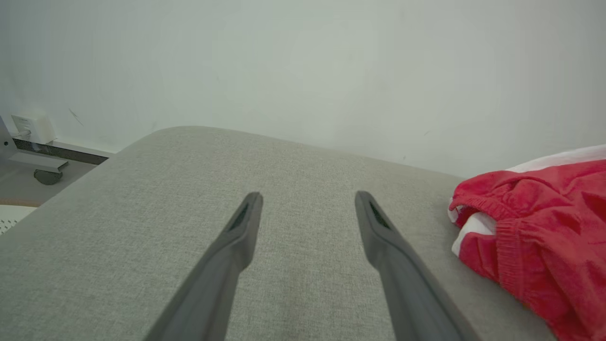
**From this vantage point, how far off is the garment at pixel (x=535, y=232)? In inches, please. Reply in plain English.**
The camera is 6.5 inches from the garment at pixel (x=535, y=232).

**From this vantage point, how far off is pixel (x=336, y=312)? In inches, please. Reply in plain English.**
The camera is 6.3 inches from pixel (x=336, y=312).

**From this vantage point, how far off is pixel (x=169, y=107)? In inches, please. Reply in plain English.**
The camera is 25.5 inches from pixel (x=169, y=107).

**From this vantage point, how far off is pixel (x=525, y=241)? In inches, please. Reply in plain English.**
The camera is 6.6 inches from pixel (x=525, y=241).

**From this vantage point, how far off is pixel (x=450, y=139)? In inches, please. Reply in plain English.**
The camera is 25.2 inches from pixel (x=450, y=139).

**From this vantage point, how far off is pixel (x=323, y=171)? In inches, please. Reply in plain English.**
The camera is 12.5 inches from pixel (x=323, y=171).

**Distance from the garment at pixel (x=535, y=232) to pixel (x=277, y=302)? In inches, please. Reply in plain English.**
approx 7.6 inches

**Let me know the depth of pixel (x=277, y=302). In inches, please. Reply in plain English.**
It's 6.3 inches away.

